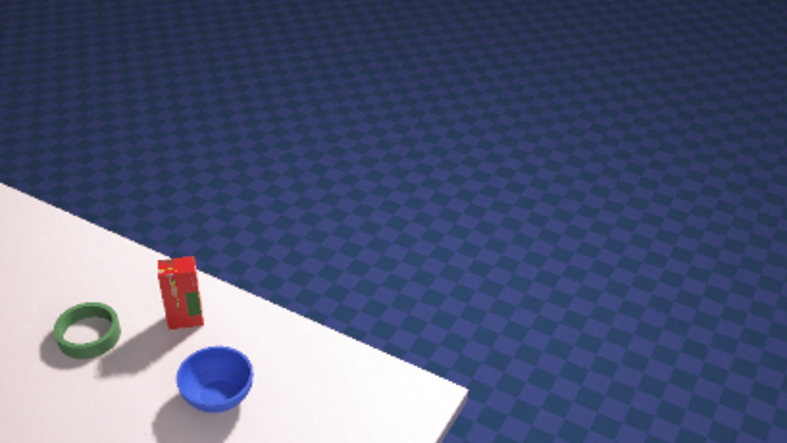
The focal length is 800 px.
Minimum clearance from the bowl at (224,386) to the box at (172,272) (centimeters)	8.6 cm
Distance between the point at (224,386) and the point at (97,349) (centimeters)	19.5 cm
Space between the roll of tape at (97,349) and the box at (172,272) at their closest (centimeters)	6.9 cm
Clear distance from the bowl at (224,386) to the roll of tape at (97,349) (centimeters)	13.5 cm
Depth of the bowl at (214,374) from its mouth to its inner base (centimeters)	4.1 cm
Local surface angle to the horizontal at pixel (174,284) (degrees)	88 degrees
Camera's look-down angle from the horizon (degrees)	39 degrees
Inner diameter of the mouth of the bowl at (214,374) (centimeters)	9.3 cm
